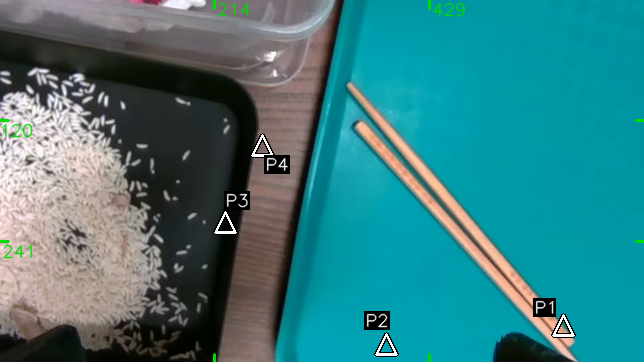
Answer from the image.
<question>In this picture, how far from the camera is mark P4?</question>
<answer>Approx. 274 millimeters.</answer>
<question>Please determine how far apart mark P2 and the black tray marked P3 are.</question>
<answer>Approx. 139 millimeters.</answer>
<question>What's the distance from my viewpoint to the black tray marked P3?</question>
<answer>Approx. 269 millimeters.</answer>
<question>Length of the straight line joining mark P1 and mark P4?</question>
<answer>Approx. 253 millimeters.</answer>
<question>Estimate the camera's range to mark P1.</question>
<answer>Approx. 319 millimeters.</answer>
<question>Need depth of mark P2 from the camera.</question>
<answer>Approx. 295 millimeters.</answer>
